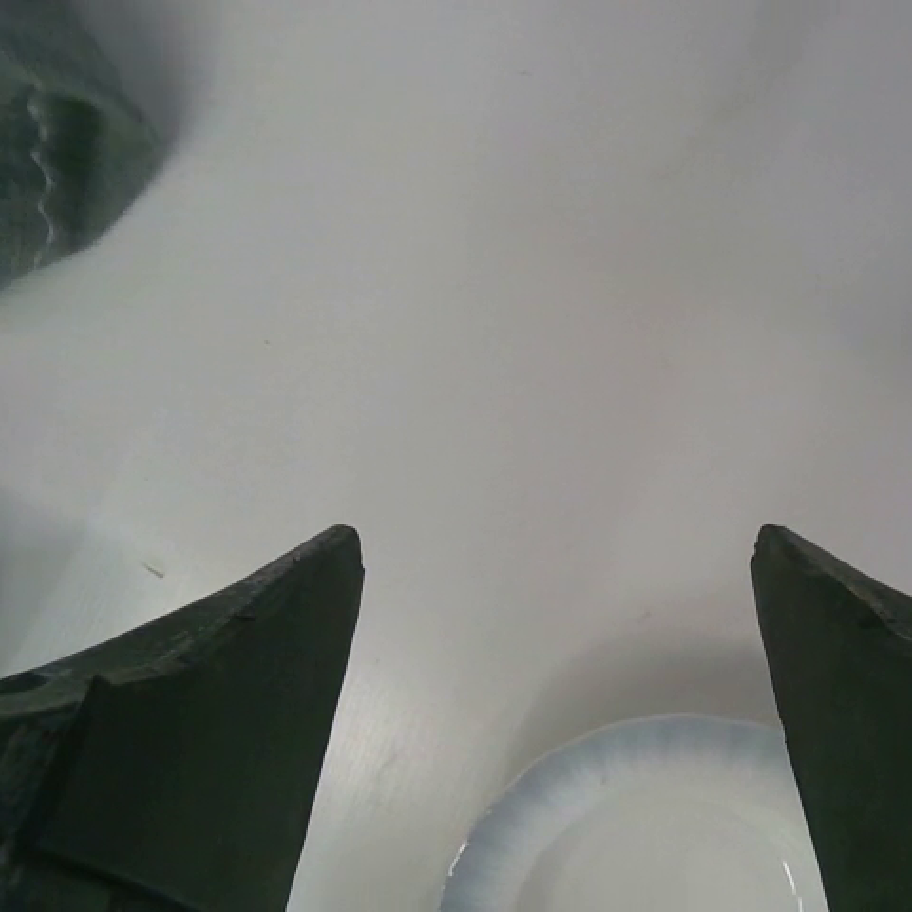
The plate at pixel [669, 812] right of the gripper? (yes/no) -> yes
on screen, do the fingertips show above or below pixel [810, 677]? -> above
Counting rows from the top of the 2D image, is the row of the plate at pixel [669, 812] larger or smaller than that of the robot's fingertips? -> larger
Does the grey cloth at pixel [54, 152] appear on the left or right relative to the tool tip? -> left
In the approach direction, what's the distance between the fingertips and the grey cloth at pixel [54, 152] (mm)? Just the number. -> 221
